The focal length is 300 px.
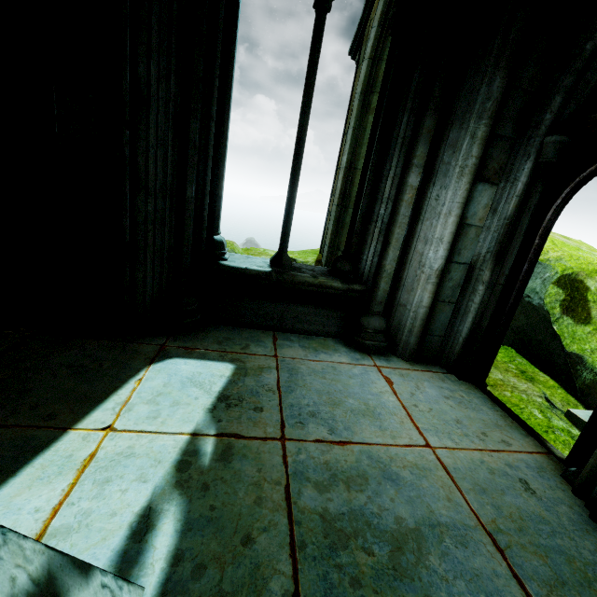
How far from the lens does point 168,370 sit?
8.21ft

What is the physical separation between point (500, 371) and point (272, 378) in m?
3.13

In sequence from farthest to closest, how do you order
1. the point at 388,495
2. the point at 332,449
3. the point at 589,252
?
the point at 589,252, the point at 332,449, the point at 388,495

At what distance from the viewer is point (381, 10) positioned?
19.3ft

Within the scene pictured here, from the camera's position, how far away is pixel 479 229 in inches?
121

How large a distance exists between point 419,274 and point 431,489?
6.78 ft

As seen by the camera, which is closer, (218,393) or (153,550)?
(153,550)

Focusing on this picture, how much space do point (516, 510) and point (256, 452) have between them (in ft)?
5.30

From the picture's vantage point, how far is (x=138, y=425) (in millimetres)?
1909

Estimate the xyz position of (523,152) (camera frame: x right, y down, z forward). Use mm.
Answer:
(2072, -1343, 2746)

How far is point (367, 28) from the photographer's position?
284 inches

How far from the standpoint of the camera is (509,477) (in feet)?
6.75

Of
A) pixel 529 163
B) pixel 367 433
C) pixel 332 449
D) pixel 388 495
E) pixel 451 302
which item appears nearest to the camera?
pixel 388 495

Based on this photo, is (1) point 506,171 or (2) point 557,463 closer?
(2) point 557,463

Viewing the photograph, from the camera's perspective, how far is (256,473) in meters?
1.74

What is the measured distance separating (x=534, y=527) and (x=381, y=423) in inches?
39.5

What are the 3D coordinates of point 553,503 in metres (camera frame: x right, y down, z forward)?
(1.64, 1.31, 1.91)

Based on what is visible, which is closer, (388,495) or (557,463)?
(388,495)

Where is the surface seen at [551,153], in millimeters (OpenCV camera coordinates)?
(2194, -1257, 2586)

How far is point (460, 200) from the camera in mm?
2896

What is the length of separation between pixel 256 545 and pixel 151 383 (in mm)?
1406

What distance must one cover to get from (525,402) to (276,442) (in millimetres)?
2886

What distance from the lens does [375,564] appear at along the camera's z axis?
1395 millimetres
